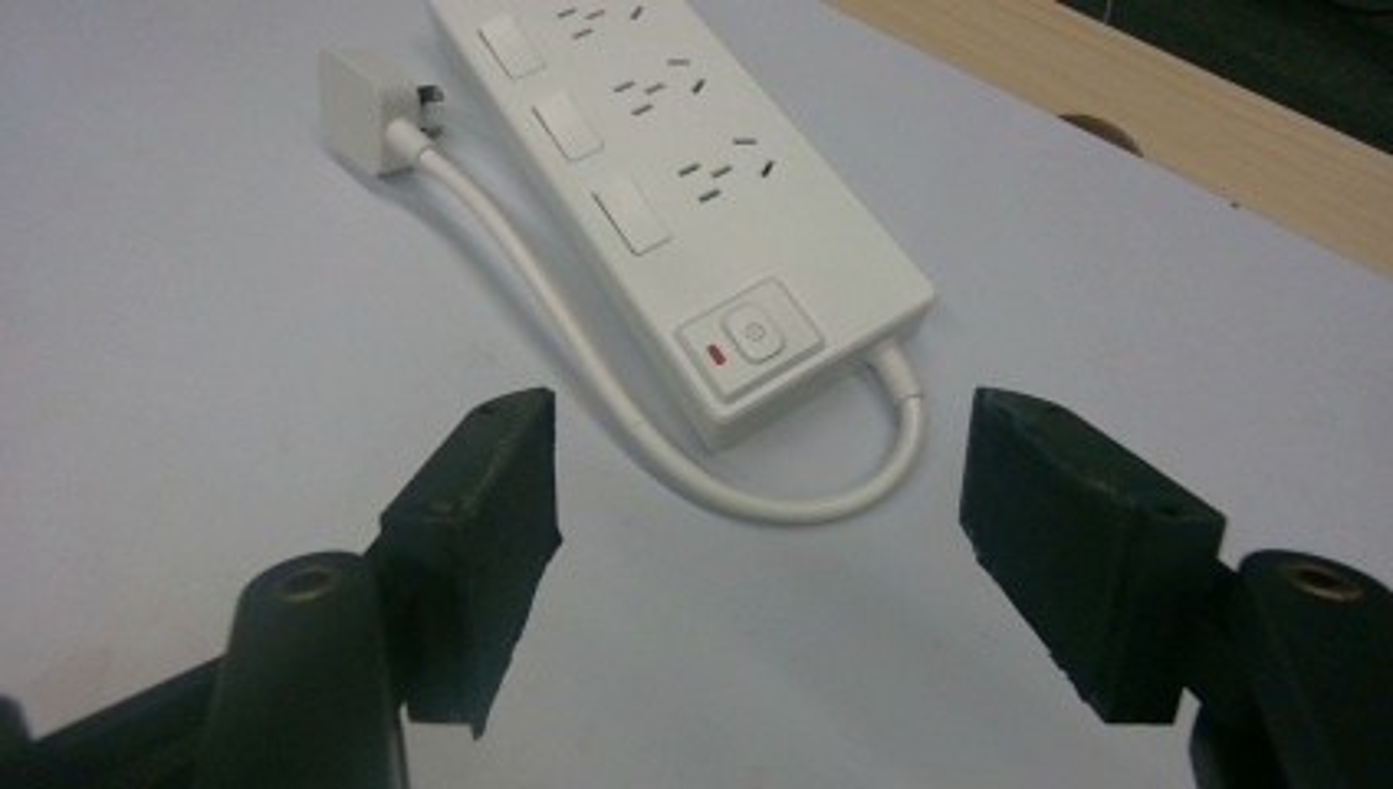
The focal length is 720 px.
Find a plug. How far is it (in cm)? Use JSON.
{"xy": [376, 96], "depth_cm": 23.9}
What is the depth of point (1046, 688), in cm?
20.4
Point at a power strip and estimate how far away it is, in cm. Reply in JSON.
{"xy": [760, 281], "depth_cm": 22.6}
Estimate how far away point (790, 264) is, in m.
0.23
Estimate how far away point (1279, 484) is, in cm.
23.0
